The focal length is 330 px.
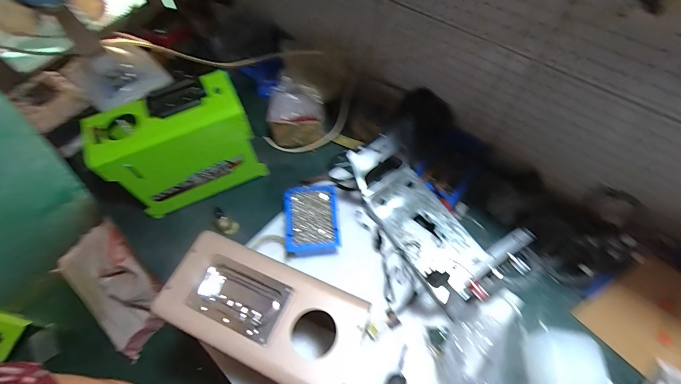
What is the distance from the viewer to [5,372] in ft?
0.889

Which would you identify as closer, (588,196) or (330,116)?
(588,196)

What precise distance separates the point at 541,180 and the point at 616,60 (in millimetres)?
277

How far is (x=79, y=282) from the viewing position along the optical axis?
50.63 inches

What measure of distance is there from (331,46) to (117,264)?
3.004 feet

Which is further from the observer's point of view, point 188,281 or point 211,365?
point 211,365

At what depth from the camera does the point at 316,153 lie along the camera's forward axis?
89.0 centimetres

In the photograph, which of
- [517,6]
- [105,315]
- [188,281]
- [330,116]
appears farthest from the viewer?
[105,315]

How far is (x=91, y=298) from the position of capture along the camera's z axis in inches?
49.25

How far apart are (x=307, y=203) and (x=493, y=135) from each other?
18.37 inches

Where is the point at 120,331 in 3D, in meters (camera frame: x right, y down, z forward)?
(-0.832, 0.527, 1.237)

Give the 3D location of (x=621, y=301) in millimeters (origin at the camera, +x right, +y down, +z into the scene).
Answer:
(533, 207, 621)

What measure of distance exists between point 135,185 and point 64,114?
0.314 metres

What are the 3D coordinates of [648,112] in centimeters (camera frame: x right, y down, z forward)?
(52.6, -13.5, 55.8)

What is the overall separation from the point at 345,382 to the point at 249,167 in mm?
518

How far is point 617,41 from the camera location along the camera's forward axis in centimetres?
50.5

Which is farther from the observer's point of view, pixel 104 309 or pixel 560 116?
pixel 104 309

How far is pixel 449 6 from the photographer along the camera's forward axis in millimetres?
633

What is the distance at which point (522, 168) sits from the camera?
0.742 metres

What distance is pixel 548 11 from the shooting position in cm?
53.7

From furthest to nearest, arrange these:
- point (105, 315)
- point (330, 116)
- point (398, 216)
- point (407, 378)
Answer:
1. point (105, 315)
2. point (330, 116)
3. point (398, 216)
4. point (407, 378)

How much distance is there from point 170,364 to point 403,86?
4.371 feet

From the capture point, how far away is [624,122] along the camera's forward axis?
0.588 metres
